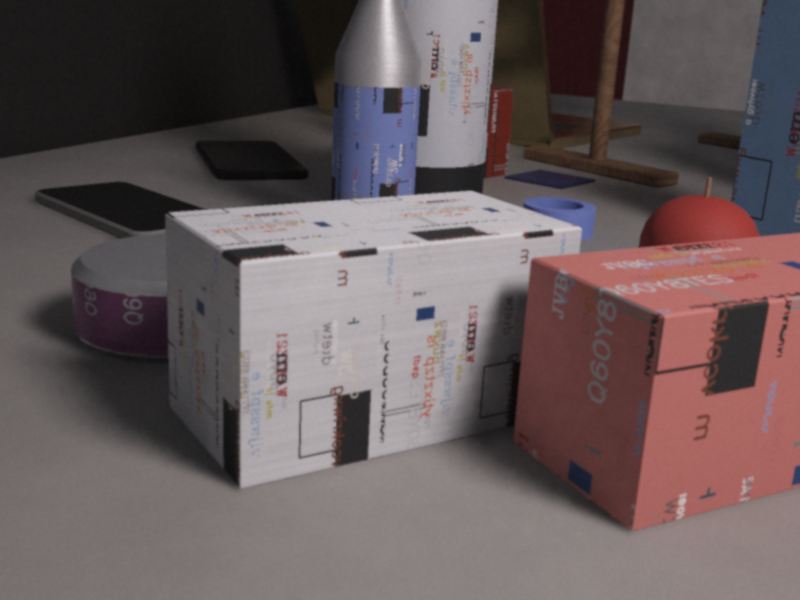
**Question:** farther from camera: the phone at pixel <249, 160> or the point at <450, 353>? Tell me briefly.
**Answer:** The phone at pixel <249, 160> is further away.

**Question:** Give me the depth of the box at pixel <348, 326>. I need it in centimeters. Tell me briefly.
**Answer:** 30 cm from the camera.

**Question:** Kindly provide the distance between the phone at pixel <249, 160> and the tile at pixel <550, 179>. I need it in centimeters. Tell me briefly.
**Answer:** They're about 26 cm apart.

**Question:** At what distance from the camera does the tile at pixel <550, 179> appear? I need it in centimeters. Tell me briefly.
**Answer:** Its depth is about 83 cm.

